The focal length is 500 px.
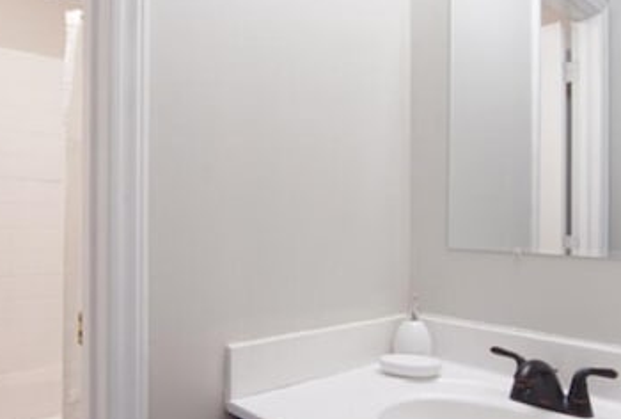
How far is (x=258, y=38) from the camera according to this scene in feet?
3.59

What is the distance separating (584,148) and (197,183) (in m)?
0.84

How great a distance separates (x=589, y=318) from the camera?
1108mm

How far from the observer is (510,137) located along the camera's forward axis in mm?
1269

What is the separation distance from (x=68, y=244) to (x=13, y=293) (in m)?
0.99

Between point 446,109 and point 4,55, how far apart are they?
2083 millimetres

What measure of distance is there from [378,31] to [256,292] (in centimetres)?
76

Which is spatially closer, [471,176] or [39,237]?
[471,176]

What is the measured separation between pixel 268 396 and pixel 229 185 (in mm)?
451

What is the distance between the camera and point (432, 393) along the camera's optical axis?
3.61ft

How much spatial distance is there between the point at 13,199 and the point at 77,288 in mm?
1073

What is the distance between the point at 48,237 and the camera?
2438 mm

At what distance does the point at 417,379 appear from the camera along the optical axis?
1.18m

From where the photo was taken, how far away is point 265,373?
1.06m

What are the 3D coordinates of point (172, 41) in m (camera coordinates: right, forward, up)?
(-0.26, 0.96, 0.32)

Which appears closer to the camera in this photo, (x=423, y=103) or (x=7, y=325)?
(x=423, y=103)

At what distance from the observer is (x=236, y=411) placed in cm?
99

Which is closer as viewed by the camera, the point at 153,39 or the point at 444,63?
the point at 153,39

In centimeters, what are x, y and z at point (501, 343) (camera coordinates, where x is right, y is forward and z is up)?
(45, 121, -32)

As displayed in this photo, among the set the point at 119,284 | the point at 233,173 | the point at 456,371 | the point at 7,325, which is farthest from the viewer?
the point at 7,325

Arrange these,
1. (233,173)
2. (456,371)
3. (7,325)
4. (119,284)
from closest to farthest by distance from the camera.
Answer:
(119,284) < (233,173) < (456,371) < (7,325)

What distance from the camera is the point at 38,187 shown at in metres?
2.42

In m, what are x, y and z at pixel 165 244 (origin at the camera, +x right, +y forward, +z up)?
(-0.28, 0.94, -0.07)
